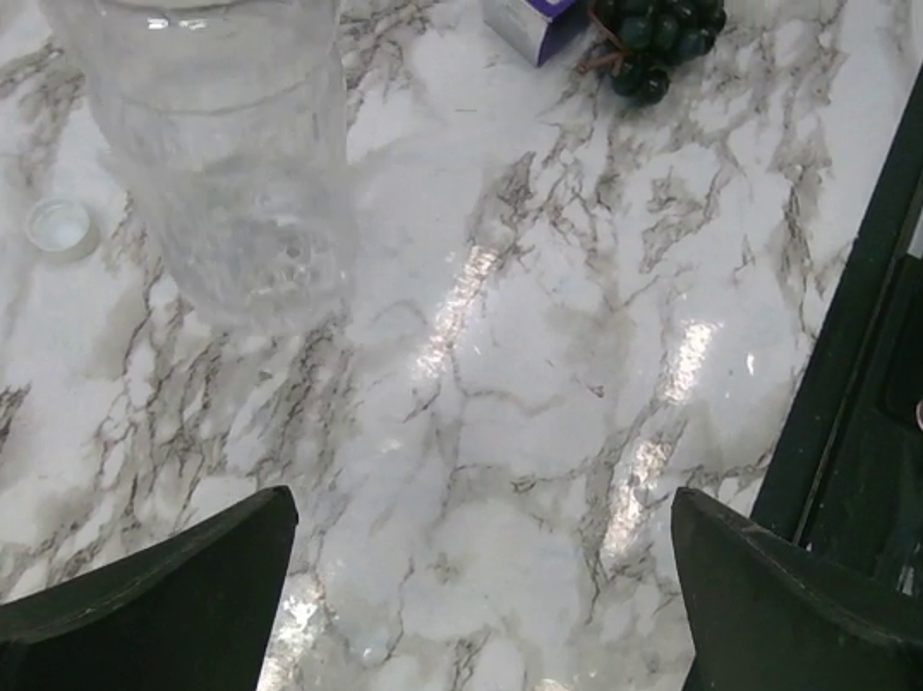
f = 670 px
Q: Where is the small white cap @ (60,227) left-right relative to the gripper fingers, and how far?
A: 23.7 centimetres to the left.
Q: How far is it, along the gripper's heading, from the fingertips to the small white cap @ (60,227)?
A: 23.1 centimetres.
